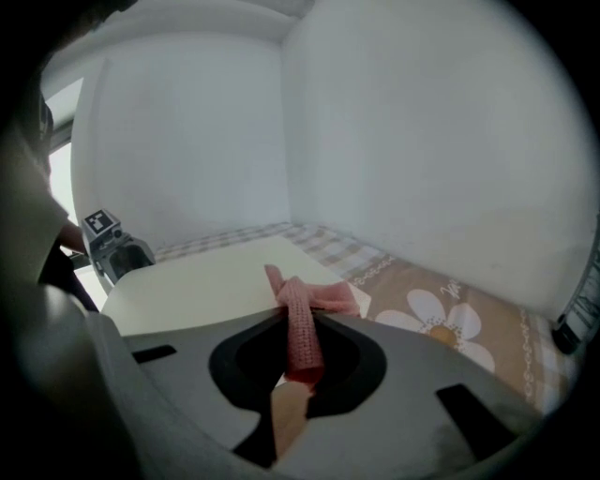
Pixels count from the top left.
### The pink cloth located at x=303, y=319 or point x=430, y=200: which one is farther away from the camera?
Point x=430, y=200.

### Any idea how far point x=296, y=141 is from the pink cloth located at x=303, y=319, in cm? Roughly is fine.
About 69 centimeters.

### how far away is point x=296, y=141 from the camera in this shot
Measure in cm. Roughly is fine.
About 57 centimeters.

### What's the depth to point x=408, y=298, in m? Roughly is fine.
About 0.18 meters.

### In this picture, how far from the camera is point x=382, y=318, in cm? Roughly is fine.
About 16 centimeters.

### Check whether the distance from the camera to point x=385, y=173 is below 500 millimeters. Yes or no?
Yes.

